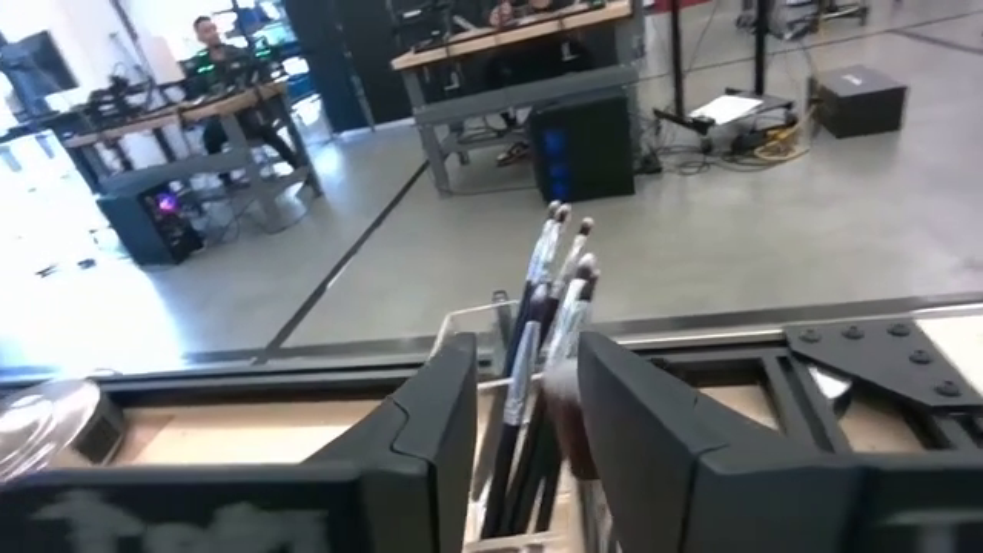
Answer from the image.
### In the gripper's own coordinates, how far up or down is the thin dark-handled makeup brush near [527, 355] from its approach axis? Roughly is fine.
In the gripper's frame, the vertical correction needed to align with the thin dark-handled makeup brush near [527, 355] is 4 cm down.

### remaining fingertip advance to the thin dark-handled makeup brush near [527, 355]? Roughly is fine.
For the fingertips to be even with the thin dark-handled makeup brush near [527, 355], the arm must advance 7 cm.

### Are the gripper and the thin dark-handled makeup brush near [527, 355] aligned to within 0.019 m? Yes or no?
No

